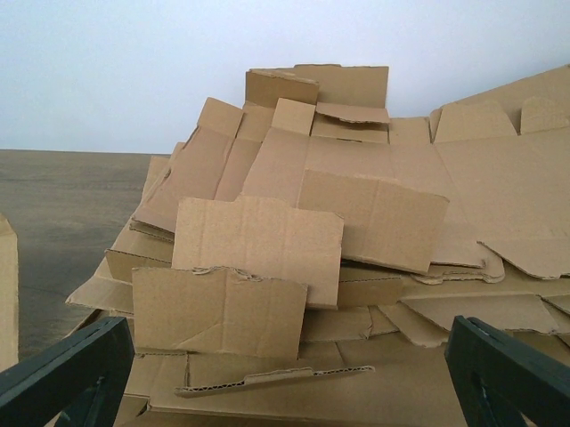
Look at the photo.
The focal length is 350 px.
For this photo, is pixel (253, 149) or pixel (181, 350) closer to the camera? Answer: Pixel (181, 350).
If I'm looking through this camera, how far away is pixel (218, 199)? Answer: About 30.9 centimetres.
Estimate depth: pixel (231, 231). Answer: About 18.2 centimetres.
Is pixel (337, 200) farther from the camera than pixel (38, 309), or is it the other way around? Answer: Pixel (38, 309).
